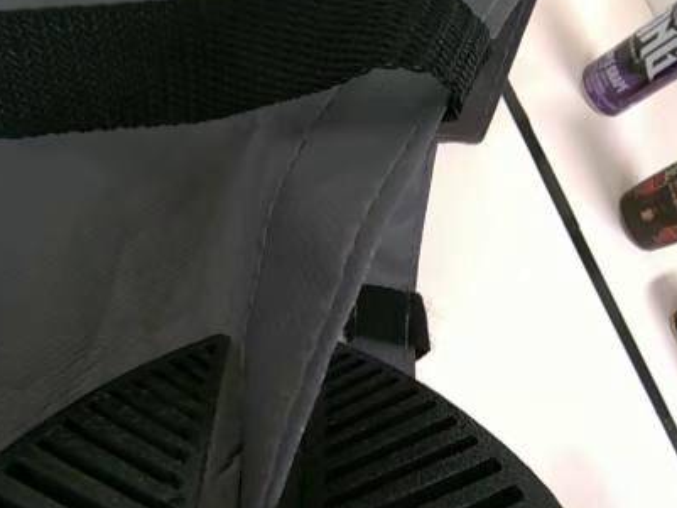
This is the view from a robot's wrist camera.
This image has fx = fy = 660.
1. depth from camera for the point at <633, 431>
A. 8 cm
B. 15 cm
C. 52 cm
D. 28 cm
C. 52 cm
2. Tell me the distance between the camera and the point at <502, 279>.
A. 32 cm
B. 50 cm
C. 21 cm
B. 50 cm
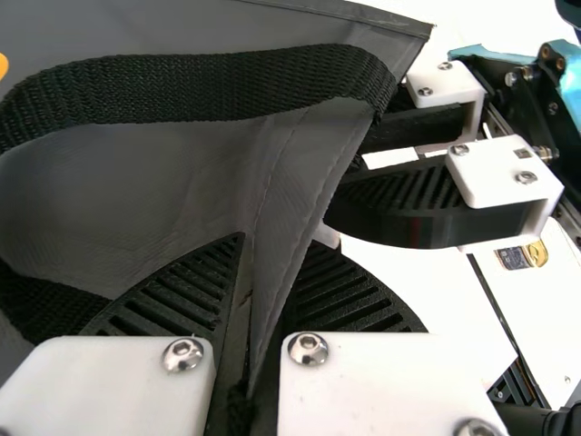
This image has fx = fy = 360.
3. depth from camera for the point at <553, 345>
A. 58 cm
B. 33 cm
A. 58 cm
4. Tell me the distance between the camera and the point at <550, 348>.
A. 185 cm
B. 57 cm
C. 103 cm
B. 57 cm
